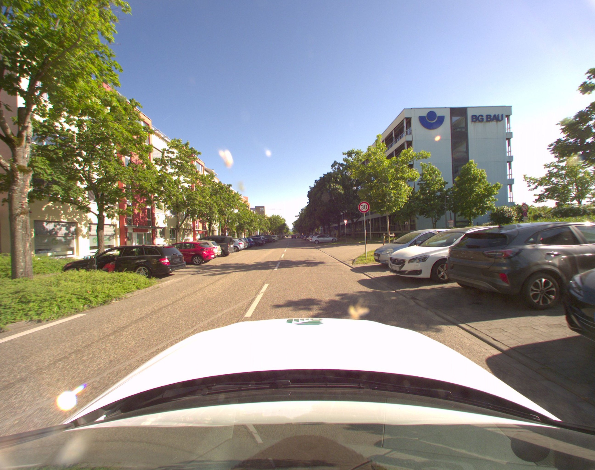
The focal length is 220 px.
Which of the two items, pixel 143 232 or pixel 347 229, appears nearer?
pixel 143 232

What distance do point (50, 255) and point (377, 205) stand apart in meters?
23.0

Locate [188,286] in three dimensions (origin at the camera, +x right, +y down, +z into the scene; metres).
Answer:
(-3.86, 1.79, 7.60)

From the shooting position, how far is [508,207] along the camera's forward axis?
34.1 m

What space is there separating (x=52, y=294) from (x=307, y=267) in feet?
26.9

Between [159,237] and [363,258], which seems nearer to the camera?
[363,258]

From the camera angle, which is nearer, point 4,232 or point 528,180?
point 4,232

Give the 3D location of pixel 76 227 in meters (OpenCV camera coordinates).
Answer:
(-18.11, -0.47, 17.90)

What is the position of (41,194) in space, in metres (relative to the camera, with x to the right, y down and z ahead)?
(-15.15, -2.23, 12.96)

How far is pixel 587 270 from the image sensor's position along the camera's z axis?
2.87 m

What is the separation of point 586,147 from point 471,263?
590 centimetres

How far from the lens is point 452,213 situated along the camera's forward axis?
1328 inches

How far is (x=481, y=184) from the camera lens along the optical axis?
26996mm

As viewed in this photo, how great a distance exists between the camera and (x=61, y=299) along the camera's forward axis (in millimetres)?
5276

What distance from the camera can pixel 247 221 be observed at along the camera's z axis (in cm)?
5177

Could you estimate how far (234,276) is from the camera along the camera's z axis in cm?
915

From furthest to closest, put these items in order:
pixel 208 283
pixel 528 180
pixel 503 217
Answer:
1. pixel 503 217
2. pixel 528 180
3. pixel 208 283

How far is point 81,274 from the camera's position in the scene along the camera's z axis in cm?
732

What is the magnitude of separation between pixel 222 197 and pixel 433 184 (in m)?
28.2

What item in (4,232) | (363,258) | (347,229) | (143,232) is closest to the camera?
(363,258)

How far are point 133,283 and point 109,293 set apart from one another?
0.86m

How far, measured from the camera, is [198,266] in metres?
13.4

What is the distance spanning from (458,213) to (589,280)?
1486 inches
